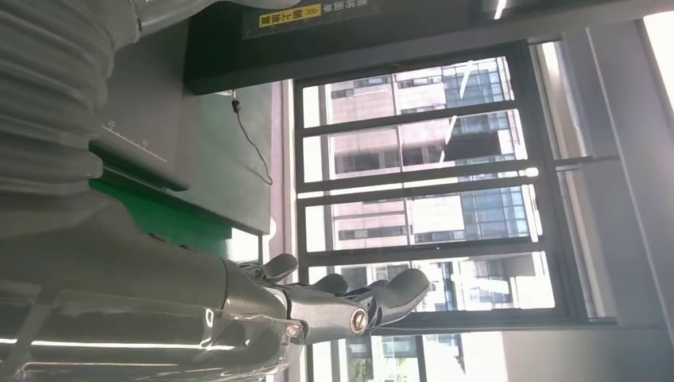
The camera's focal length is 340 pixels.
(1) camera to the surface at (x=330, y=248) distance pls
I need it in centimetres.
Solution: Close to 264.3cm.
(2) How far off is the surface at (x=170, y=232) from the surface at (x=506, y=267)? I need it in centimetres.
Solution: Somewhere around 225.4cm.
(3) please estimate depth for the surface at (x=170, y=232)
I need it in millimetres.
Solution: 518mm or so.
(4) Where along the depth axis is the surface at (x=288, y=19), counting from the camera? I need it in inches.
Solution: It's about 17.9in away.
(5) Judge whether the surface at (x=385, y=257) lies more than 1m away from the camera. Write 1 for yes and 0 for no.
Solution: 1
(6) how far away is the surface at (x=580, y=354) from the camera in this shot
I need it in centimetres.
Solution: Maybe 196.4cm.
